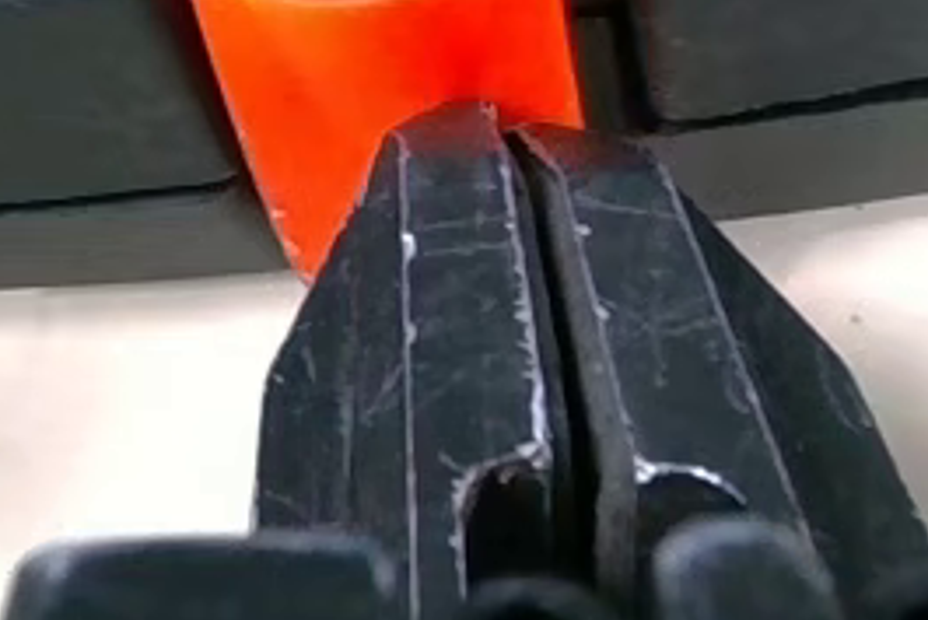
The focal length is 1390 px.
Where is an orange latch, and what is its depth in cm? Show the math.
Position in the image: (372, 43)
Edges: (224, 104), (573, 44)
Apparent span = sqrt((573 - 224)^2 + (104 - 44)^2) = 354 px
Physical span ≈ 2.8 cm
Depth = focal length * physical span / apparent span = 1390 * 2.8 / 354 = 11.0 cm
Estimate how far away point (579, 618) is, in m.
0.064
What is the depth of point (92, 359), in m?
0.146
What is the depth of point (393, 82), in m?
0.107
